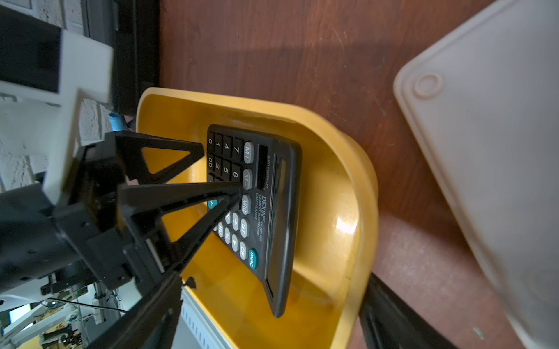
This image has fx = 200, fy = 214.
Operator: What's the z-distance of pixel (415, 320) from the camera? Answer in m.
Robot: 0.066 m
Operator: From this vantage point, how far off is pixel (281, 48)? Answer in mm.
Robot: 159 mm
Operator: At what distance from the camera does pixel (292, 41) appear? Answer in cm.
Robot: 15.3 cm
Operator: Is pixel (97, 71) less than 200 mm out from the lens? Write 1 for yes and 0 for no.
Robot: 1
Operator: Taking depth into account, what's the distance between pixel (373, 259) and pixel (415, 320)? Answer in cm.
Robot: 2.2 cm
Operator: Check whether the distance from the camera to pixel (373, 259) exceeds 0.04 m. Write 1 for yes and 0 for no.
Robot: 1
